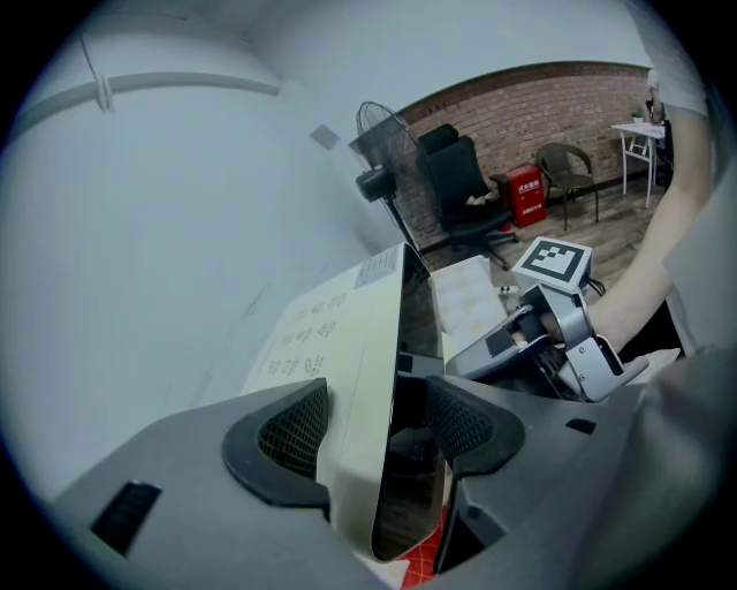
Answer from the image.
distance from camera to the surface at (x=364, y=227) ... 1335 millimeters
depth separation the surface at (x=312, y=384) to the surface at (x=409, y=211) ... 1629 millimeters
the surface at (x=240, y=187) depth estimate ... 505 millimeters
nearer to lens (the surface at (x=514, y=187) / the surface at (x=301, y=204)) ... The surface at (x=301, y=204)
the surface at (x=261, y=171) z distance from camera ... 608 millimeters
